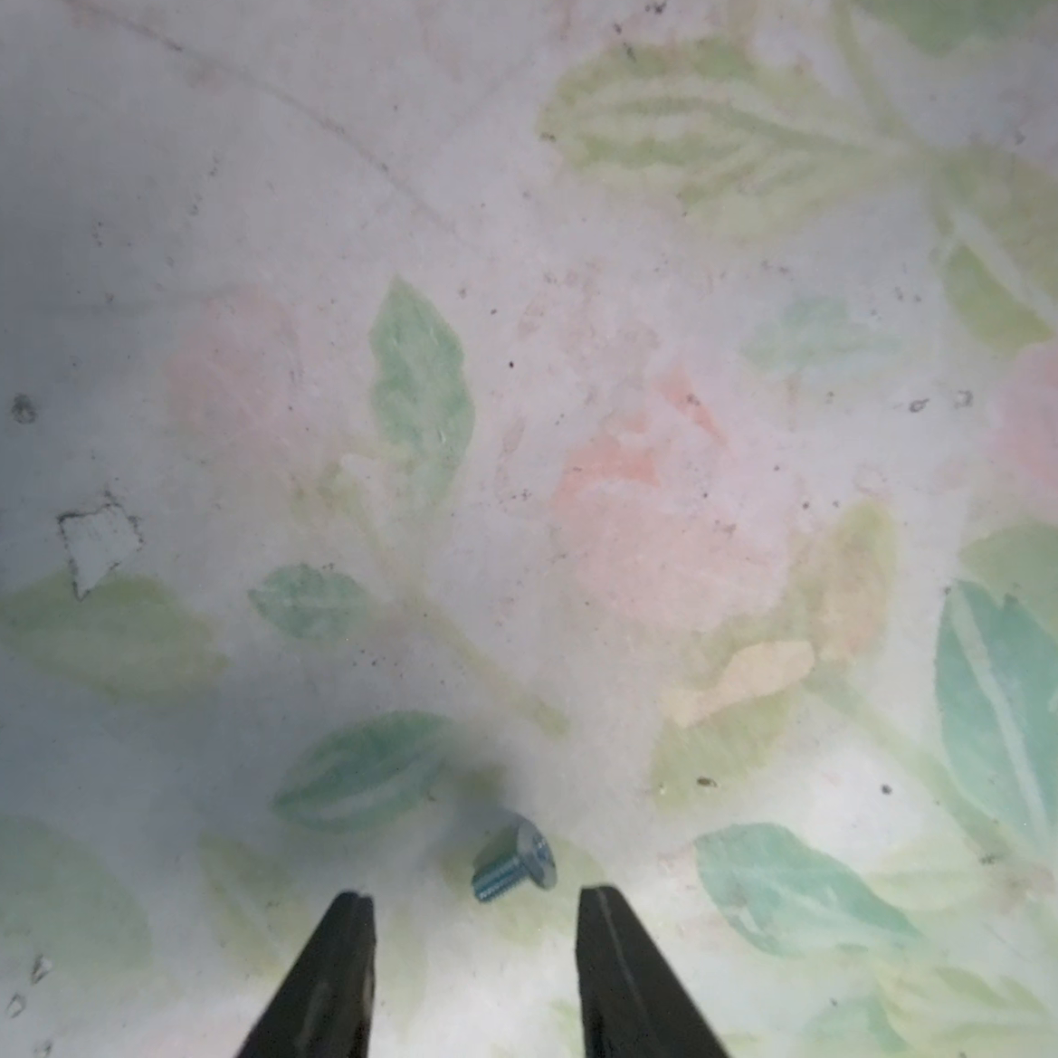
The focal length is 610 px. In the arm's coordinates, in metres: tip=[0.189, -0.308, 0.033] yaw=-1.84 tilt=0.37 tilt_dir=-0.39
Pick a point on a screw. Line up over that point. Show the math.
Screw: at (529, 860)
Spot straight below the gripper: (476, 812)
Gap right in the picture ~ 0.011 m
Gap up in the picture ~ -0.008 m
Picture right, in the arm's axes = (cos(yaw), sin(yaw)) = (cos(-1.84), sin(-1.84)) = (-0.266, -0.964)
Picture up, in the arm's axes = (-sin(yaw), cos(yaw)) = (0.964, -0.266)
Move = gap right * picture right + gap up * picture up = 0.011 * (-0.266, -0.964) + (-0.008) * (0.964, -0.266) = (-0.011, -0.008) m
Goal = tip + move = (0.189, -0.308) + (-0.011, -0.008) = (0.178, -0.316) m
Distance to move = sqrt((-0.011)**2 + (-0.008)**2) = 0.014 m
Lined up to begin with (within 0.02 m)? 0.014 < 0.02, so yes
